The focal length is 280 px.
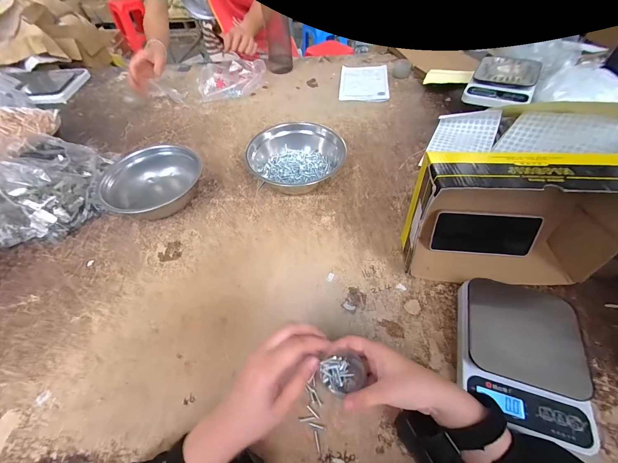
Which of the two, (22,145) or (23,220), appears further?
(22,145)

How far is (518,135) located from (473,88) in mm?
175

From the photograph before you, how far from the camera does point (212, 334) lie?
0.435 metres

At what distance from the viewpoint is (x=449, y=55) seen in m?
0.936

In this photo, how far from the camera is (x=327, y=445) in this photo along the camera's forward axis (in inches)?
13.47

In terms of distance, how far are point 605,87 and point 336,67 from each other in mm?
716

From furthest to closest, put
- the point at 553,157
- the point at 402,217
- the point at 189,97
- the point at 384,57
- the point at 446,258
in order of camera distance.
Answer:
the point at 384,57 → the point at 189,97 → the point at 402,217 → the point at 446,258 → the point at 553,157

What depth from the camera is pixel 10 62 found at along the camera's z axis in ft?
5.552

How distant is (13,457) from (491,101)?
107.2cm

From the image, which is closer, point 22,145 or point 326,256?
point 326,256

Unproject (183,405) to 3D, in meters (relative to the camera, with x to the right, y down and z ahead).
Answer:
(-0.168, 0.233, 0.373)

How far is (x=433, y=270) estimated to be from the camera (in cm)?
48.4

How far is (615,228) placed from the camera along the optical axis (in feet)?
1.292

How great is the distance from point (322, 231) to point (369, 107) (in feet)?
1.560

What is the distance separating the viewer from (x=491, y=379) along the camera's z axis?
36.0cm

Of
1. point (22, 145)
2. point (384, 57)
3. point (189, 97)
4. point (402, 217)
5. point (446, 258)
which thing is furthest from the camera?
point (384, 57)

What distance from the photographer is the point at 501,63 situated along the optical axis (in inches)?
29.48

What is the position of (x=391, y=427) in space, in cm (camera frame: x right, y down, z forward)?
(10.4, 24.7, 35.1)

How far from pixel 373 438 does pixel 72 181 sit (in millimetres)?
710

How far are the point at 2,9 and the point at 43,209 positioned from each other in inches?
92.55

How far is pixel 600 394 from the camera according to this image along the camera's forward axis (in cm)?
36.4

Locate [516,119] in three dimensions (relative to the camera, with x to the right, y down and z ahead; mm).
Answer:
(487, -263, 655)

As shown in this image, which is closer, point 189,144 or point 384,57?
point 189,144
